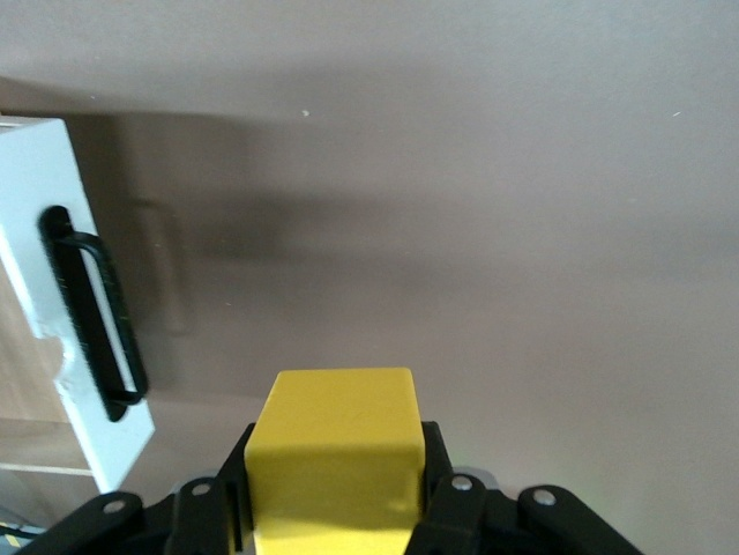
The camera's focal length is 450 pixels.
Tell me the distance between the camera and point column 577, row 401.
Answer: about 51.5 cm
Say the depth of the block at pixel column 336, row 444.
Answer: about 11.8 cm
depth from camera for point column 629, row 58
Answer: about 34.6 cm
Find out if point column 83, row 508 is farther than 7 cm from the camera
Answer: yes
Are the camera and point column 77, row 371 separated by more than 69 cm?
Answer: no
